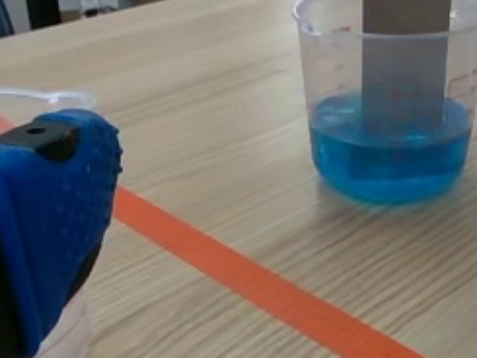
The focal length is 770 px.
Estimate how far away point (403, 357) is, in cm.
26.6
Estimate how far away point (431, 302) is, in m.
0.294
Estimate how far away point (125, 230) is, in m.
0.346
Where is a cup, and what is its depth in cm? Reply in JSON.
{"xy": [394, 104], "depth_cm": 33.5}
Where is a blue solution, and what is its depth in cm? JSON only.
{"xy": [394, 164], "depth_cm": 35.1}
